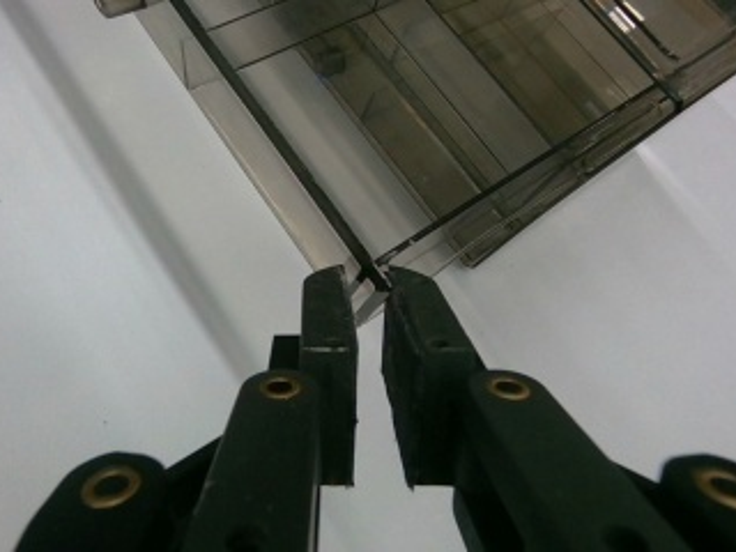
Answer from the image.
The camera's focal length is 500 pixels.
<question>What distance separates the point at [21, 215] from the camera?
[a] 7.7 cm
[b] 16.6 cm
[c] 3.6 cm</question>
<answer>b</answer>
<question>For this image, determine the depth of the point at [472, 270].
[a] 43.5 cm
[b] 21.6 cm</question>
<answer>b</answer>
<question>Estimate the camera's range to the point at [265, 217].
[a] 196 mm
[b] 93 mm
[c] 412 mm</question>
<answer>a</answer>
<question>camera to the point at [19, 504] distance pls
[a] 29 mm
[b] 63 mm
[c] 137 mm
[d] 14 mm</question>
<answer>c</answer>
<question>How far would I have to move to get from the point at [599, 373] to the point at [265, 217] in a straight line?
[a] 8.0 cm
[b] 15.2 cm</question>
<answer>b</answer>
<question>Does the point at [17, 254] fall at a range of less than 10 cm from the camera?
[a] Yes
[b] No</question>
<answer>b</answer>
